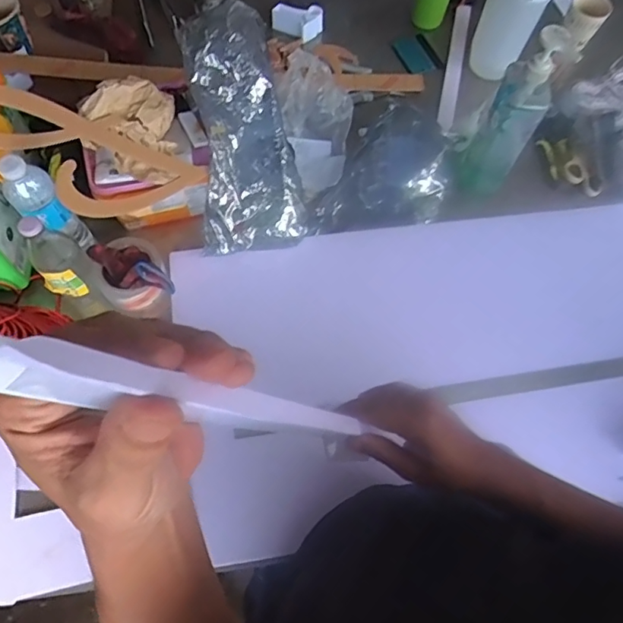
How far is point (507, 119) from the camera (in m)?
0.708
